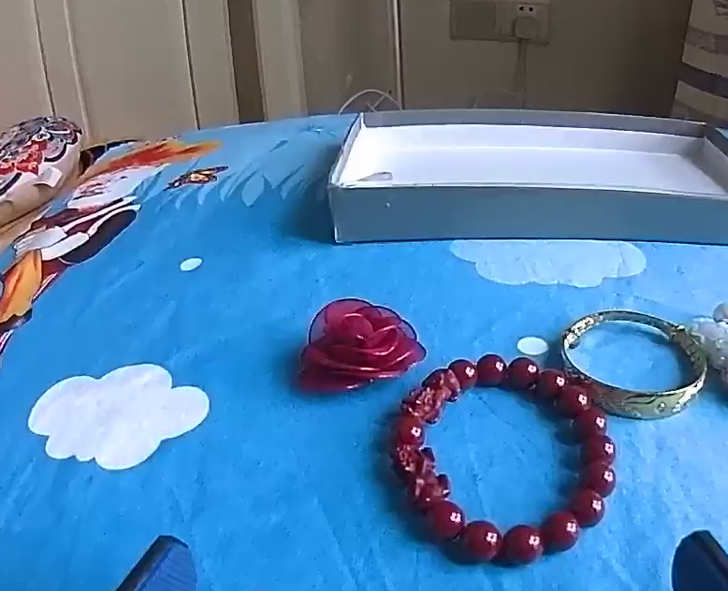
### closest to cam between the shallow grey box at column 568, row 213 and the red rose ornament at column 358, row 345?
the red rose ornament

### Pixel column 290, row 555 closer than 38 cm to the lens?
yes

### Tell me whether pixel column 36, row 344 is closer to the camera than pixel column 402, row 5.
yes

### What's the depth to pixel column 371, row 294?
approximately 27.2 cm

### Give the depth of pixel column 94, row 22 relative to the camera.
approximately 93.1 cm

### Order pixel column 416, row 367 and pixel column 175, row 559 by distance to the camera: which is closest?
pixel column 175, row 559

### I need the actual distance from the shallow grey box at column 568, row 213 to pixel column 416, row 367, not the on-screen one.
approximately 13.3 cm

